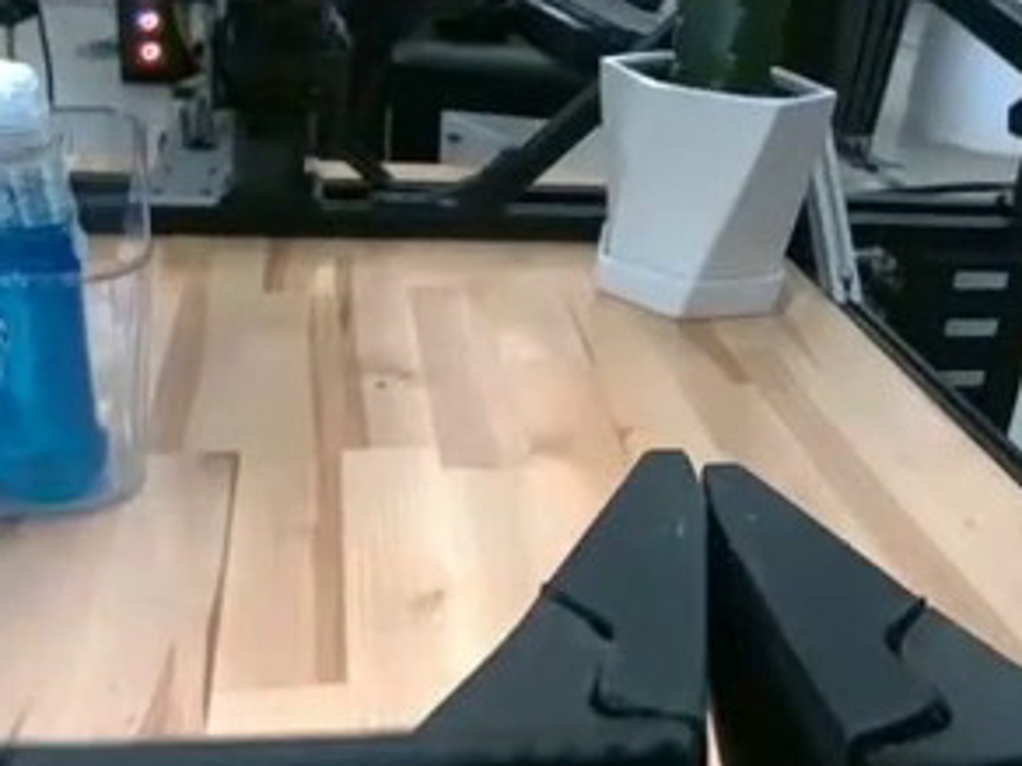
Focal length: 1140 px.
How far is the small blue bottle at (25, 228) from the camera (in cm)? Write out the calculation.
Physical size ≈ 16.2 cm
Opposite edges: (16, 65), (42, 502)
Size in the image = √((42 − 16)² + (502 − 65)²) = 438 px
Distance from the camera = focal length × physical size / size in the image = 1140 × 16.2 / 438 = 42.2 cm
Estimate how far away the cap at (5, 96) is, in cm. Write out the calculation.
Physical size ≈ 3.2 cm
Opposite edges: (5, 61), (5, 148)
Size in the image = 148 − 61 = 87 px
Distance from the camera = focal length × physical size / size in the image = 1140 × 3.2 / 87 = 41.9 cm
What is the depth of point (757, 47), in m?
0.665
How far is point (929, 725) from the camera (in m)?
0.060
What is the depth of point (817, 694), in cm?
6.7
